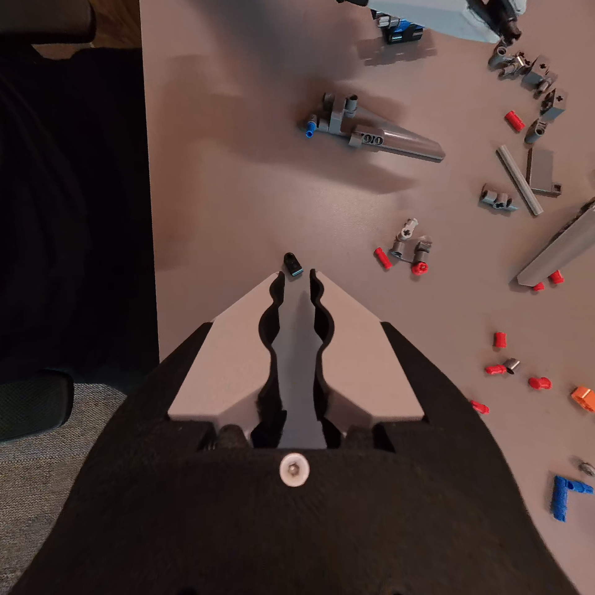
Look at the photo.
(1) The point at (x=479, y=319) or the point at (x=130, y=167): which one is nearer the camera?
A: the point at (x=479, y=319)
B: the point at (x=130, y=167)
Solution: A
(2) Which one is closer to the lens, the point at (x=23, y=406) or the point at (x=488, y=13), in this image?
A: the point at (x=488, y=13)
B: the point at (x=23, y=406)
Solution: A
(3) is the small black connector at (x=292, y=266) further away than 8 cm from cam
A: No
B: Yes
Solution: B
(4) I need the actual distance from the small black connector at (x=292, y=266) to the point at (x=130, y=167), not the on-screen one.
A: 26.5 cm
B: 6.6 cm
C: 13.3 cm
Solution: A
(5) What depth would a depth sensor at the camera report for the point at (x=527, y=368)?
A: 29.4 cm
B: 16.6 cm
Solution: B
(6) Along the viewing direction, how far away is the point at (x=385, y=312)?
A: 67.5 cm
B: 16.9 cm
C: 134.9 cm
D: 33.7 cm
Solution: B
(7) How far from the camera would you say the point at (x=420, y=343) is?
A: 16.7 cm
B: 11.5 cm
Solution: A
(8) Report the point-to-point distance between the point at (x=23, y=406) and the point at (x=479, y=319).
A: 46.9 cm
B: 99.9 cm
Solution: A
